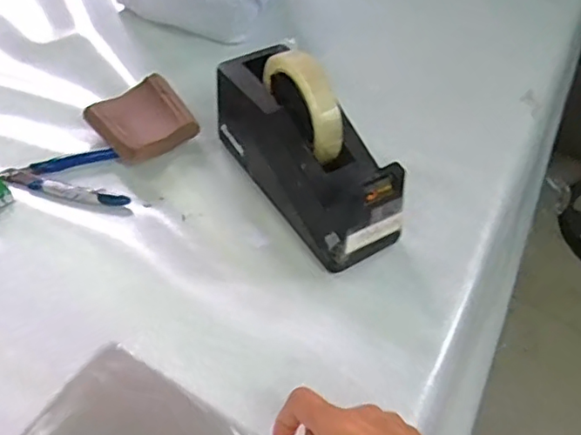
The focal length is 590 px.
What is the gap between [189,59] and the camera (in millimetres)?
683

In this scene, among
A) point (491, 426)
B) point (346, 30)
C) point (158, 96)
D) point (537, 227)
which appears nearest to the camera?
point (158, 96)

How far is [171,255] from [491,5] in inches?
20.65

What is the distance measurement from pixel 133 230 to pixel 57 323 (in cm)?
10.1

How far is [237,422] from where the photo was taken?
407 millimetres

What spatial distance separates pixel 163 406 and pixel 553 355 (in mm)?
1191

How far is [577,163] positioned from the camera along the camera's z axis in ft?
6.994

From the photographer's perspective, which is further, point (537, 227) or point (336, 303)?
point (537, 227)

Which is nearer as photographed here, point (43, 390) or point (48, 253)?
point (43, 390)

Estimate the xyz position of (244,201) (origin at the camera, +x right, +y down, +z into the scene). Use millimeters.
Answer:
(-43, -15, 543)

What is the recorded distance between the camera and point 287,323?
1.504 feet

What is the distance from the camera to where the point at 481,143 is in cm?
62.2

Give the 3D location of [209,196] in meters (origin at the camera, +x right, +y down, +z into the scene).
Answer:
(-0.075, -0.020, 0.545)

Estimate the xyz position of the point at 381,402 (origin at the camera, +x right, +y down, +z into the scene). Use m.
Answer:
(0.065, 0.133, 0.422)

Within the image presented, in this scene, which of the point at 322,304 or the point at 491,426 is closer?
the point at 322,304

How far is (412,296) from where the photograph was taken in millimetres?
488

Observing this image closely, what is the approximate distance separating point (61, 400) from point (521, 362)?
1.194 metres

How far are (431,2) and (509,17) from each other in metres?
0.108

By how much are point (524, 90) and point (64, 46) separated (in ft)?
1.762

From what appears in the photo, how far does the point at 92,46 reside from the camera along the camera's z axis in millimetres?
693

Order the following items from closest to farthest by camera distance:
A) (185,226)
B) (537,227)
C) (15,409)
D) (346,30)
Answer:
1. (15,409)
2. (185,226)
3. (346,30)
4. (537,227)

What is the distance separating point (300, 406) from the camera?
355 mm

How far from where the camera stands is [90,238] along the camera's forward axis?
49.9cm
